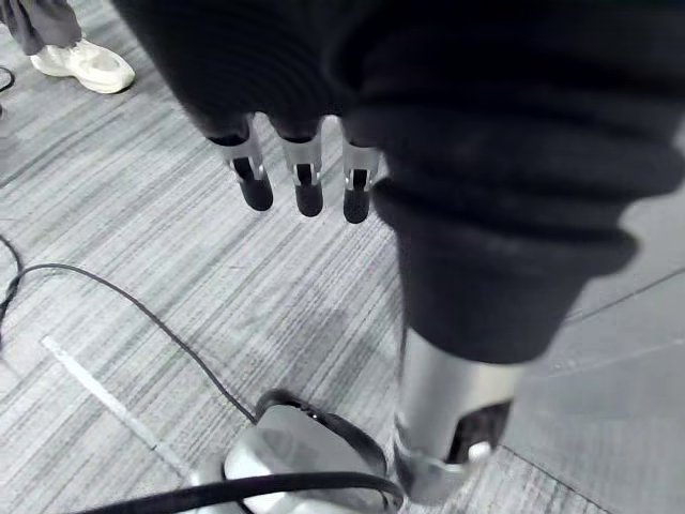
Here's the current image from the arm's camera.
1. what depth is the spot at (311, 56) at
0.052 m.
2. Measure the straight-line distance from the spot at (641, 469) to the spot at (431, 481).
0.207 m.
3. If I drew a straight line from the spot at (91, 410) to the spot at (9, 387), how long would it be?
0.134 m.
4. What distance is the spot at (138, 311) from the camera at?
0.506 m.
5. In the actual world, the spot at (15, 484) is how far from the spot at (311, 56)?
0.646 m.
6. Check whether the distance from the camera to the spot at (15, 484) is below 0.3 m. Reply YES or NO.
NO.
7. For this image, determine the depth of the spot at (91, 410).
0.448 m.
